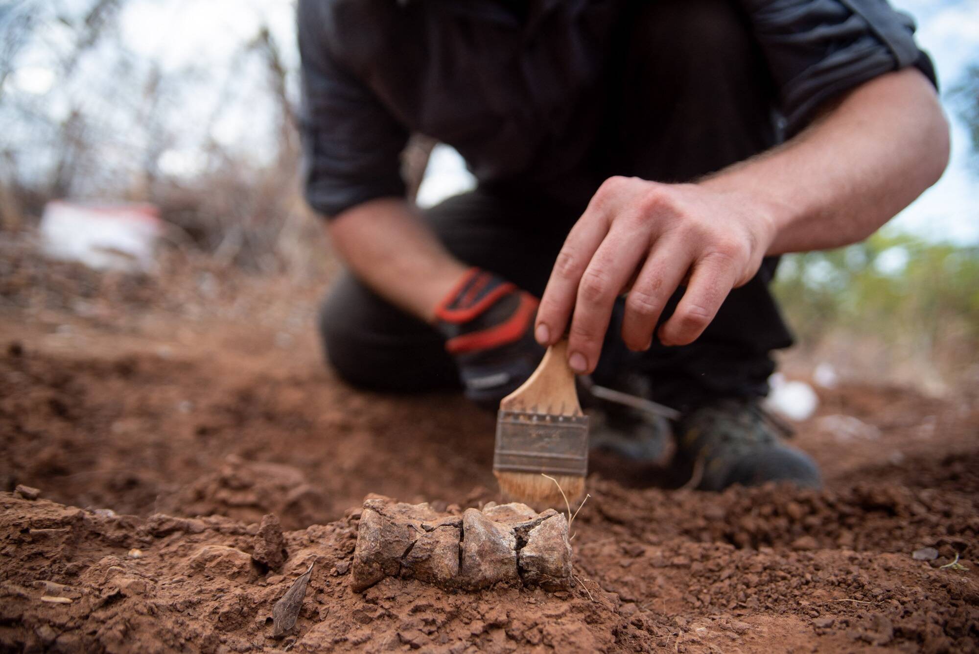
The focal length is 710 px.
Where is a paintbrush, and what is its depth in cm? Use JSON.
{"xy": [543, 437], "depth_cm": 45.9}
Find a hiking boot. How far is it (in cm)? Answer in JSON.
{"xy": [739, 448], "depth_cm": 63.2}
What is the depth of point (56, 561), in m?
0.365
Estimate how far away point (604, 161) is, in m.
0.721
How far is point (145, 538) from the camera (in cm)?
39.9
